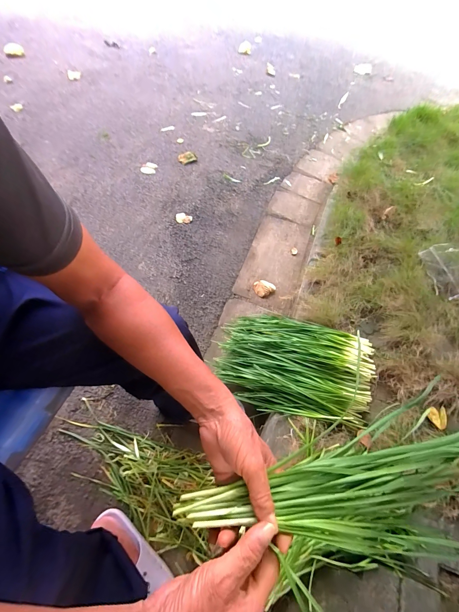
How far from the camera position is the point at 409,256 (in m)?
1.01

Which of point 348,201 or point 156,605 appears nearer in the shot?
point 156,605

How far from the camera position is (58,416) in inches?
30.00

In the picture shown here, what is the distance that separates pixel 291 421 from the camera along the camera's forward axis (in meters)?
0.72

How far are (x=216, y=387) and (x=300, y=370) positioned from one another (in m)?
0.49

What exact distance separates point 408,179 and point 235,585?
1.56 m

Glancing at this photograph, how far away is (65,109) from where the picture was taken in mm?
1533

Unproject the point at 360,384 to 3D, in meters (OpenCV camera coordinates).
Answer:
(0.375, 0.226, 0.759)

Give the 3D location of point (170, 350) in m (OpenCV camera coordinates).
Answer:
(-0.075, 0.057, 0.337)

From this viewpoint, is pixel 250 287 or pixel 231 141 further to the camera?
pixel 231 141

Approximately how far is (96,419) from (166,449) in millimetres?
229

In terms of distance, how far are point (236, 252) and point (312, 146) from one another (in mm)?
903

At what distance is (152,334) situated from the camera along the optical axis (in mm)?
335

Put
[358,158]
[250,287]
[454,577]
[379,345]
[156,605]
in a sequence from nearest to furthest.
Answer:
[156,605] < [454,577] < [379,345] < [250,287] < [358,158]

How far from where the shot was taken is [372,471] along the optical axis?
0.30 meters

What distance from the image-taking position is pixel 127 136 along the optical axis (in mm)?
1398

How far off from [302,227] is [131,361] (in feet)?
3.63

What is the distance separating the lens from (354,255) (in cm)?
100.9

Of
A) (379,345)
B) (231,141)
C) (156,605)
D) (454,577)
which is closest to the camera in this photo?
(156,605)

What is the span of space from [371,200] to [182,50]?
6.301 feet

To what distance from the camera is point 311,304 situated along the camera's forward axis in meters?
0.88

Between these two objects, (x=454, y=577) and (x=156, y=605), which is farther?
(x=454, y=577)

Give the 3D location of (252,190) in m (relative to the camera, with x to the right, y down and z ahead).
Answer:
(0.113, -0.561, 1.305)
